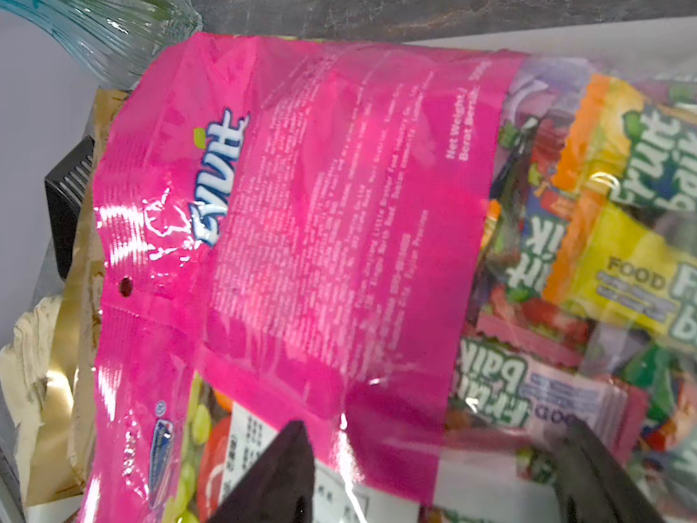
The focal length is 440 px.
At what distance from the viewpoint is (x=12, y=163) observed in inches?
22.80

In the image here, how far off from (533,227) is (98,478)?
7.69 inches

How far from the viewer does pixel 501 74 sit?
0.108m

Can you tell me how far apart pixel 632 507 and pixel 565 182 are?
0.203 ft

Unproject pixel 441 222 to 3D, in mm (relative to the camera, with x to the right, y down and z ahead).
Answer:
(24, -10, 110)

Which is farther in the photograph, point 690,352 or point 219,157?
point 219,157

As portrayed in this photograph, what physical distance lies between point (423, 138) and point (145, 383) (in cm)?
13.8

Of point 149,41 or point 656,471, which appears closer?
point 656,471

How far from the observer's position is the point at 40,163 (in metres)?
0.596

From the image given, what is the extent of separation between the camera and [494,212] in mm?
105

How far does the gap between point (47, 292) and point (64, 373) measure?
37.2cm

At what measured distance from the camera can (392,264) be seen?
4.57 inches

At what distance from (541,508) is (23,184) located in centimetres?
66.7

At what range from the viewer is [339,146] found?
0.130m

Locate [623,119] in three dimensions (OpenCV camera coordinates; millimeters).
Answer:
(65, -31, 91)

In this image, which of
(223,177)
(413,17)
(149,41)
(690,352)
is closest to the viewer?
(690,352)

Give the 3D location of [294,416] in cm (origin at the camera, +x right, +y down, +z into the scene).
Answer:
(-1.3, 3.9, 13.3)

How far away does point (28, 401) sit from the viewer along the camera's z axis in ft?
1.769

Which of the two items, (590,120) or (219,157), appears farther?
(219,157)

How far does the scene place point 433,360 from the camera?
4.35 inches

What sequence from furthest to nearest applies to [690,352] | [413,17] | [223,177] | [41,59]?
[41,59], [413,17], [223,177], [690,352]

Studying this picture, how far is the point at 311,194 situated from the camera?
0.134m

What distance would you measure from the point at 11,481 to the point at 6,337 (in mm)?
161
